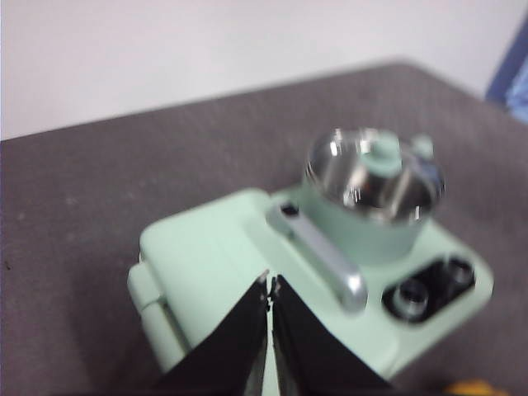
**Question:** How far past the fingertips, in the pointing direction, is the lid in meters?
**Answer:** 0.301 m more.

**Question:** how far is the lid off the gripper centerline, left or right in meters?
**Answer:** My estimate is 0.118 m to the right.

